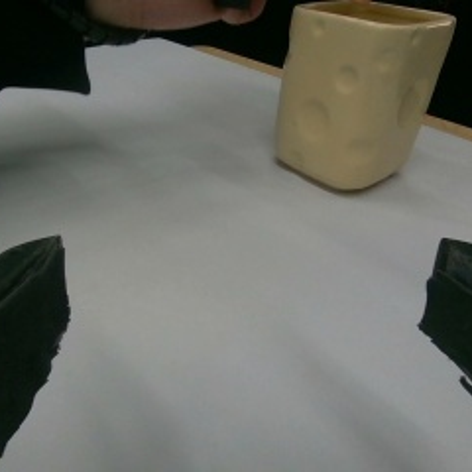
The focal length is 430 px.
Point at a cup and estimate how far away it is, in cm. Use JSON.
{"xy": [368, 48], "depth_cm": 24.3}
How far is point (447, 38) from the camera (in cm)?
26.8
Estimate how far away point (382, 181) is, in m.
0.321
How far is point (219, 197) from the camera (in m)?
0.294
